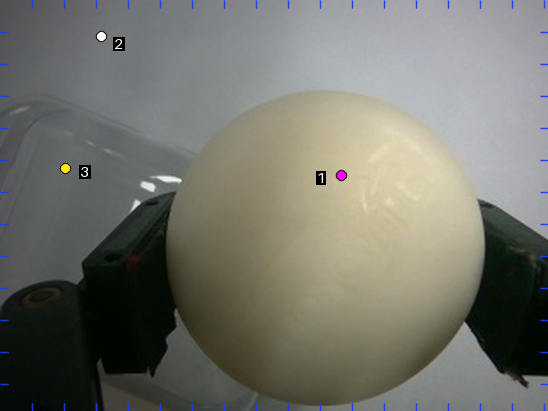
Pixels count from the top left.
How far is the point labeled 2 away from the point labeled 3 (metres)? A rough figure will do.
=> 0.06 m
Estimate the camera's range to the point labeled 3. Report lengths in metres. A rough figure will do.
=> 0.16 m
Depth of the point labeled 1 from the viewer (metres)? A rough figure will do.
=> 0.07 m
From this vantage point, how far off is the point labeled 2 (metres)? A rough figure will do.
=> 0.16 m
